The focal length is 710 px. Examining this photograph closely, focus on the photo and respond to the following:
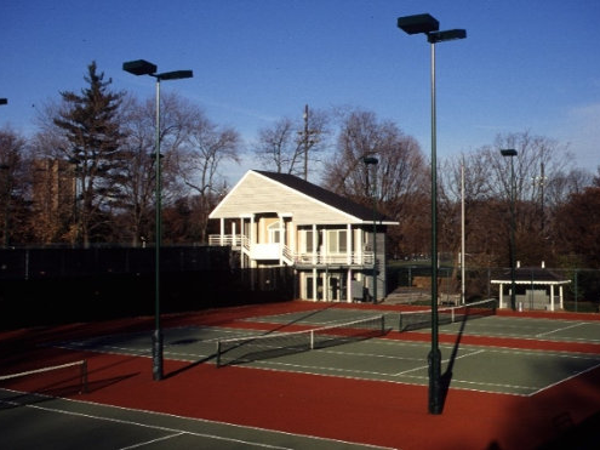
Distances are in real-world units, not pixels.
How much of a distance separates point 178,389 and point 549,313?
89.2ft

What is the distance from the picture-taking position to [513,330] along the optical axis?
102 ft

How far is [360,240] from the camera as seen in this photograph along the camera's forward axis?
1920 inches

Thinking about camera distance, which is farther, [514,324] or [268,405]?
[514,324]

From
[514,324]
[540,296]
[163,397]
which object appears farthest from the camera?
[540,296]

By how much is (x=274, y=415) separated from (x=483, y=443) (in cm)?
431

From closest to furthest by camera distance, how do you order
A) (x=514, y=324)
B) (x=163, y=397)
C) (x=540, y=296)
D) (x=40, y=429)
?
(x=40, y=429)
(x=163, y=397)
(x=514, y=324)
(x=540, y=296)

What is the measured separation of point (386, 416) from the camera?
47.1 ft

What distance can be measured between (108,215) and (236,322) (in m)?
27.0

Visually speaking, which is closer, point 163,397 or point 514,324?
point 163,397

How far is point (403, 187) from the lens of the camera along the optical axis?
75.1m

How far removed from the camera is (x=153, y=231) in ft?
207

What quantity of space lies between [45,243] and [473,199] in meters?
39.4

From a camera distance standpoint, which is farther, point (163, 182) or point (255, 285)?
point (163, 182)

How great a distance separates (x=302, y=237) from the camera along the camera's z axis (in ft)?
165

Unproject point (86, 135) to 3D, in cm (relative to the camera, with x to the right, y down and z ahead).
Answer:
(-1721, -723, 5733)

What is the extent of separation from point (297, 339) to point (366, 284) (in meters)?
21.3

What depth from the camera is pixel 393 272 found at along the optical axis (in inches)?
2361

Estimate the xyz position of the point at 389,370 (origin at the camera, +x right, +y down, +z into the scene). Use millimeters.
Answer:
(2564, 4158, 20310)

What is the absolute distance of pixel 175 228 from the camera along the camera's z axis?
70.1 metres

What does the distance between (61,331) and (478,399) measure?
1996cm

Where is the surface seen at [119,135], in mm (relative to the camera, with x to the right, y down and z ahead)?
(-14765, -7333, 58107)

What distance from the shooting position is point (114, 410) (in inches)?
591
